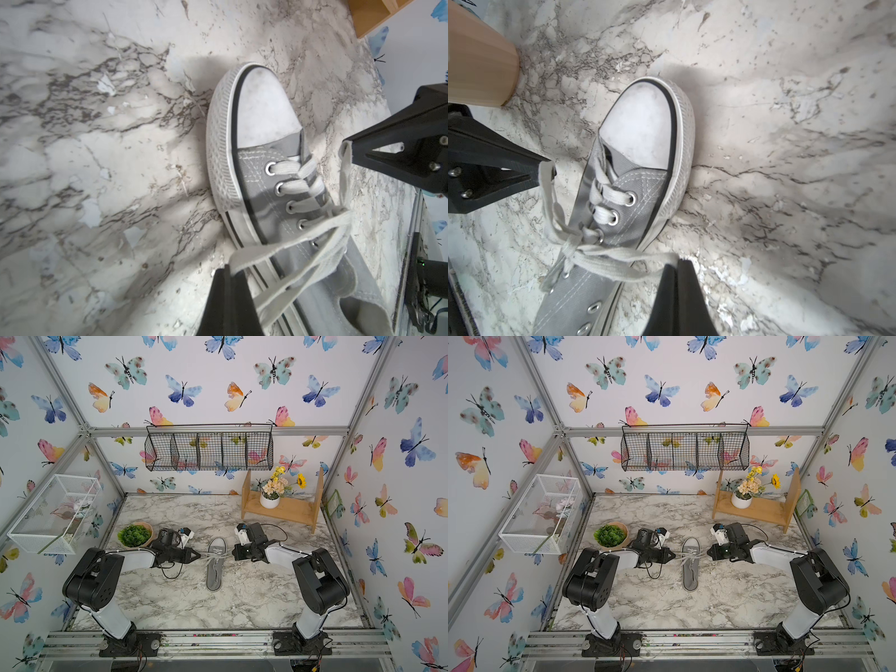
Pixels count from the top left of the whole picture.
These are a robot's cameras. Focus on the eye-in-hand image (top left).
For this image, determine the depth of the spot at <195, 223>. I'd estimate 125 millimeters.
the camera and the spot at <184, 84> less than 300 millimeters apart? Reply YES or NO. YES.
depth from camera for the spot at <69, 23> About 104 millimeters from the camera.
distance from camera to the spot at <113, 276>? 95 millimeters, roughly.
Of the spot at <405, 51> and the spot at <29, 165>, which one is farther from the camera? The spot at <405, 51> is the more distant one.
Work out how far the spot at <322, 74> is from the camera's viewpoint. 286 millimeters or so.
